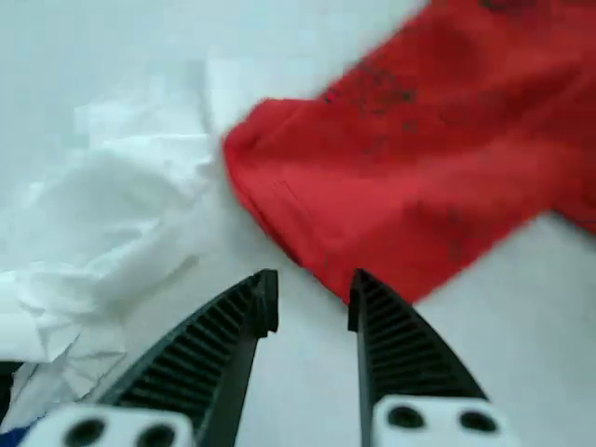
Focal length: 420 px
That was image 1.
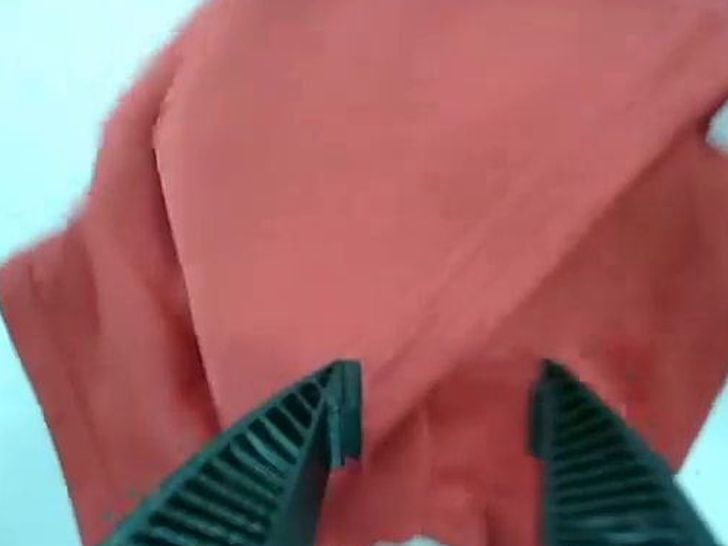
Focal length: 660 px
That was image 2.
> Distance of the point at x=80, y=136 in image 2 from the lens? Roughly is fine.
21 centimeters.
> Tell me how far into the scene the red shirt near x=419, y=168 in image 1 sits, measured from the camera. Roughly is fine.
21 centimeters.
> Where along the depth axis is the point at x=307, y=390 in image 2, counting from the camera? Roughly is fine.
12 centimeters.
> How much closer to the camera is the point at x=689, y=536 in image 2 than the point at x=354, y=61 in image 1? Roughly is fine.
15 centimeters.
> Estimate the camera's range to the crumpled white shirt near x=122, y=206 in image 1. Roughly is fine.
23 centimeters.
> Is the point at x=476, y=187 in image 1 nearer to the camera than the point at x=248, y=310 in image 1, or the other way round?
The point at x=248, y=310 in image 1.
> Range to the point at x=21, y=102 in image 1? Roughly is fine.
30 centimeters.
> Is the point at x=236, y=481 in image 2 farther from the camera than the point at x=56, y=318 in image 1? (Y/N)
N.
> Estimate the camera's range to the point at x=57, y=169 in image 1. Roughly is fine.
27 centimeters.
